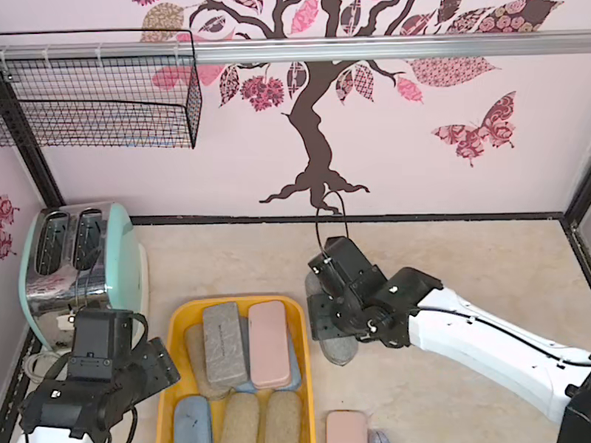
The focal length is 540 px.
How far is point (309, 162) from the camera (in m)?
1.181
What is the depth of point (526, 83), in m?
1.047
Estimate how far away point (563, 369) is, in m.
0.497
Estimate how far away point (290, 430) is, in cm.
87.6
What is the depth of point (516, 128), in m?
1.130
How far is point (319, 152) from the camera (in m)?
1.162
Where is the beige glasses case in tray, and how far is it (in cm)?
(280, 437), 86.8 cm
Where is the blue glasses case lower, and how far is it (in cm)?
(246, 387), 92.7 cm
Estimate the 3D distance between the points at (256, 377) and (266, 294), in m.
0.239
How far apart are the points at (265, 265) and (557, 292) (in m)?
0.612
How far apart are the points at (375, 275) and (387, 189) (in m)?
0.612
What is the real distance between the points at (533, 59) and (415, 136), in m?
0.258
